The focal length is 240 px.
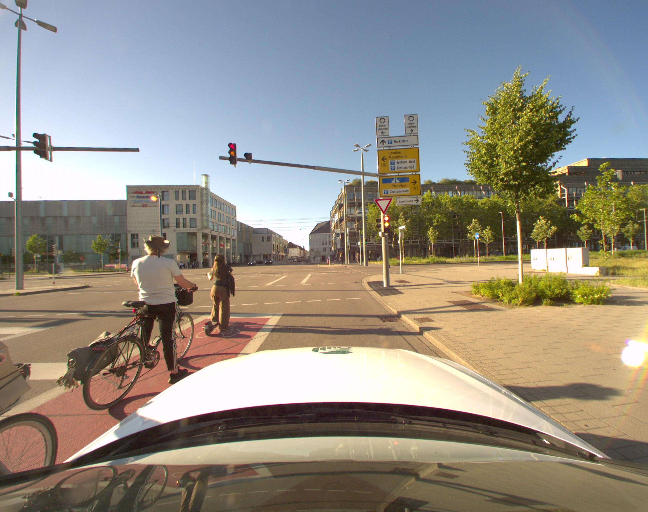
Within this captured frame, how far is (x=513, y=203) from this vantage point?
7.25m

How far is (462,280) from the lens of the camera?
39.4ft

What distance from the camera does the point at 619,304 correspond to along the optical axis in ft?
18.4

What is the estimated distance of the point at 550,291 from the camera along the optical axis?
20.8 feet

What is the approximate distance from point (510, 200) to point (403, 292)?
14.6 ft

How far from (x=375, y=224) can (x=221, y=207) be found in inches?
1888

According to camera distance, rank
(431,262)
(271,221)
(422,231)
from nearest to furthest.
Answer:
1. (431,262)
2. (271,221)
3. (422,231)

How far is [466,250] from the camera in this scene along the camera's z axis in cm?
7789

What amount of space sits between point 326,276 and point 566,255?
1460cm

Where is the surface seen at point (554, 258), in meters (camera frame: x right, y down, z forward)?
(13.77, 0.23, 14.77)

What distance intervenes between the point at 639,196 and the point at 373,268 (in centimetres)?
8431

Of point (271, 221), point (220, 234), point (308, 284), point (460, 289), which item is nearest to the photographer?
point (460, 289)

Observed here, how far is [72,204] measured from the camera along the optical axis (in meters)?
59.4

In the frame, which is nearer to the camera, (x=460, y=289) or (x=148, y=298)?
(x=148, y=298)

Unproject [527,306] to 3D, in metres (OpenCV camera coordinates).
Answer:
(4.94, 1.27, 6.01)

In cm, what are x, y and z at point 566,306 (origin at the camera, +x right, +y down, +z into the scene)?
(560, 121, 570)

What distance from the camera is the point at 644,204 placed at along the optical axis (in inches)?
2358

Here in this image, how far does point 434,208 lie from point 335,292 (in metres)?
56.8

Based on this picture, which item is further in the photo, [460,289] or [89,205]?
[89,205]

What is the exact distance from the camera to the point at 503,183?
24.0 ft

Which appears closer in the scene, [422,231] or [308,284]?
[308,284]

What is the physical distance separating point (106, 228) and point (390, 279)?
7484cm

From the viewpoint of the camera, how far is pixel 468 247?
230ft
